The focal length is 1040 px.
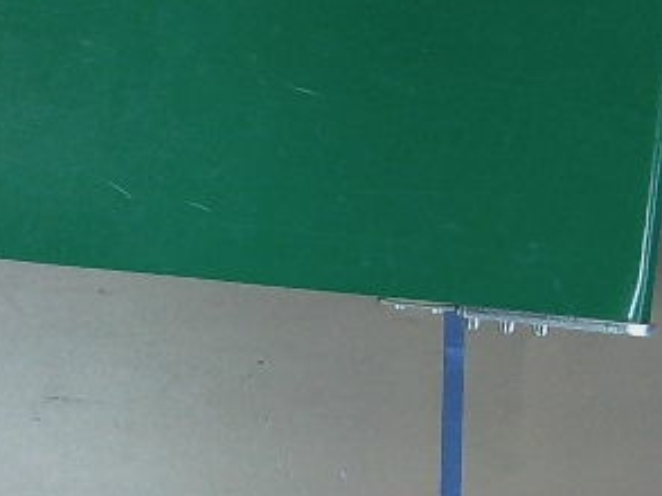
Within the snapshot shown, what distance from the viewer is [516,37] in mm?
420

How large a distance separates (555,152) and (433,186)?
0.051 metres

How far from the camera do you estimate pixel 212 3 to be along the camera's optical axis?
42.9 centimetres

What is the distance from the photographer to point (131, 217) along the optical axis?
43.0 cm

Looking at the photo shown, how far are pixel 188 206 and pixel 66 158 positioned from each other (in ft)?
0.174

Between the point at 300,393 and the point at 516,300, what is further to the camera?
the point at 300,393

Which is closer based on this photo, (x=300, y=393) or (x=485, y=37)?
(x=485, y=37)

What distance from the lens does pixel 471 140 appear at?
0.421 metres

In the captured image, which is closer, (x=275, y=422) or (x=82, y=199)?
(x=82, y=199)

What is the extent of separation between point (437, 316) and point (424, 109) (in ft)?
0.377

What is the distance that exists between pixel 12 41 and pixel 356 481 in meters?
0.250

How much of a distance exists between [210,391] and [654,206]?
22.5 centimetres

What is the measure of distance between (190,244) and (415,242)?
92 mm

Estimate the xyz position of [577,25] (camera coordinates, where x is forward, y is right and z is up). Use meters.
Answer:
(0.418, 0.099, 0.089)

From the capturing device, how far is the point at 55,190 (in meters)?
0.432

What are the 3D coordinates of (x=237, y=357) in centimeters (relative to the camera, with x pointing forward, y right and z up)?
(50.1, -4.5, -5.3)

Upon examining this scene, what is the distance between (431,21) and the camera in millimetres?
422

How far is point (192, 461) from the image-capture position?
504mm

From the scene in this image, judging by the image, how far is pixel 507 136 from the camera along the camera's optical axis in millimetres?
420

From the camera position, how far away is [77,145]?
17.01 inches

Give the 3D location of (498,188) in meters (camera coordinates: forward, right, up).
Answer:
(0.420, 0.068, 0.024)
